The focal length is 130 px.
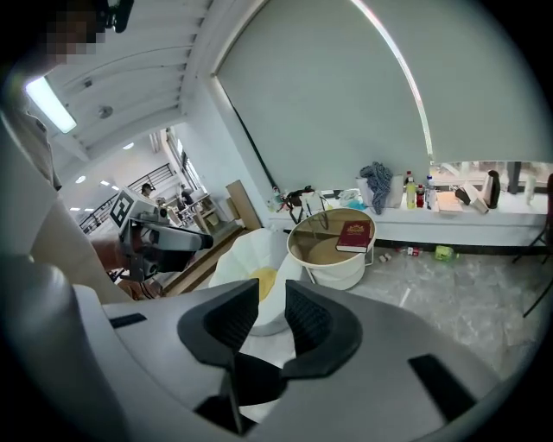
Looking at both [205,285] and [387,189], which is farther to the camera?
[205,285]

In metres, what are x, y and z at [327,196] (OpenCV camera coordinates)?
(0.579, -0.217, 1.375)

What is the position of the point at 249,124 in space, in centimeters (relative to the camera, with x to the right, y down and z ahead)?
(-33.5, -121.4, 151.5)

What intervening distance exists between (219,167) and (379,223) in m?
2.45

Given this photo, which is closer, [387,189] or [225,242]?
[387,189]

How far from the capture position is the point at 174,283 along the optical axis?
1681mm

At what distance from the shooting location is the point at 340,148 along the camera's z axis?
0.98 meters

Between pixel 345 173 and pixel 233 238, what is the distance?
213.5 cm

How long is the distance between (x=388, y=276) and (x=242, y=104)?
2372mm

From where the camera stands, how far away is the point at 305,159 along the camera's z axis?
1.30 metres

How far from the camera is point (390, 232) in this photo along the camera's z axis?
0.86 metres

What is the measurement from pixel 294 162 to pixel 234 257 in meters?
1.22

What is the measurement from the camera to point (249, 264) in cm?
122.0

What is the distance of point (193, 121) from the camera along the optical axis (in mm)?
1861

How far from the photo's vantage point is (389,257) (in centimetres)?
84.8

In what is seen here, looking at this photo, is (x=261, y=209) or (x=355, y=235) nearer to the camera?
(x=355, y=235)

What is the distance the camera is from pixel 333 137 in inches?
38.20
